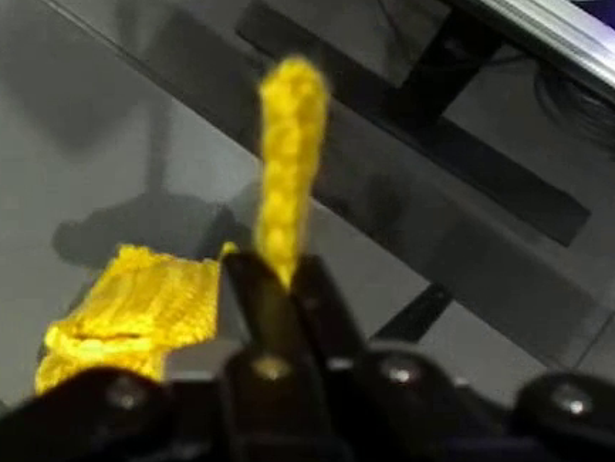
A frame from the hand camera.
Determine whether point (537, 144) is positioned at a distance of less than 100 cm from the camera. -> no
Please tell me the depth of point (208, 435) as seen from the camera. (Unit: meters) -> 0.123
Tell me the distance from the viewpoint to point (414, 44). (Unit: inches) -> 70.2
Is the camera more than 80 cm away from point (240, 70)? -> yes
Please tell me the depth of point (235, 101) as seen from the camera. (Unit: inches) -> 68.2
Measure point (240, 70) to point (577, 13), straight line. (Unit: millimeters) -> 956
